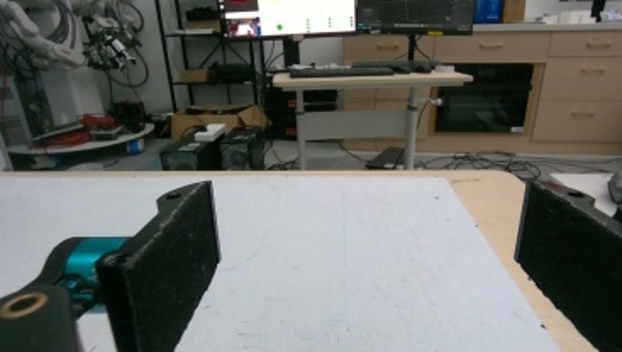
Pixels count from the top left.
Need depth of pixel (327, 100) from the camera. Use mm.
About 2688 mm
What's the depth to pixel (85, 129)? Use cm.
About 272.1 cm
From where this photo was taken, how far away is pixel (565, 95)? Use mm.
About 2322 mm
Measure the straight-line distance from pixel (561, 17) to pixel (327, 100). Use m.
About 1.642 m
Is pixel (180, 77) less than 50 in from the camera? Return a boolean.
False
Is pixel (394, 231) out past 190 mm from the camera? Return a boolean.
True
